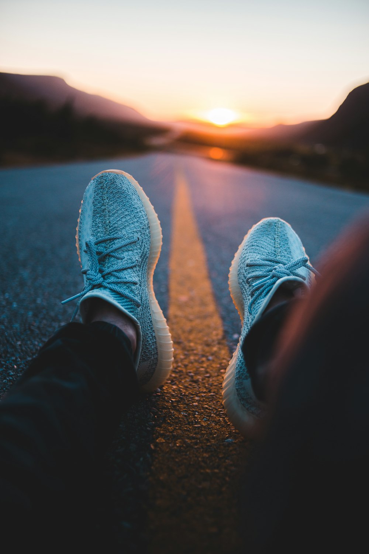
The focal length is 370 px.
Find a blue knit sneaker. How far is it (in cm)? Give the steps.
Location: (124, 266)
Opposite edges: (102, 171), (154, 389)
Size in pixels = sqrt((154 - 102)**2 + (389 - 171)**2) = 224 px
Real size ~ 26.0 cm
Depth = focal length * real size / size in pixels = 370 * 26.0 / 224 = 42.9 cm
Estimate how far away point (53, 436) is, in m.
0.220
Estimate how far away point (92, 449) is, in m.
0.231
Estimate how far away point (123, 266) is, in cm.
40.3
